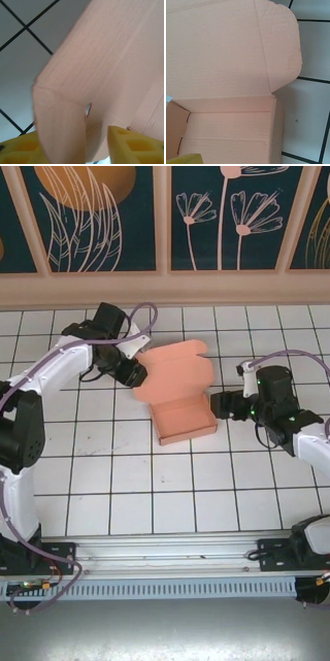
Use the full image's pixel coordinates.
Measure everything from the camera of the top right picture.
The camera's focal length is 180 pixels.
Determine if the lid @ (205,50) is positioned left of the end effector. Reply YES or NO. YES.
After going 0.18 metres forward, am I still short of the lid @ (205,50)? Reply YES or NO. NO.
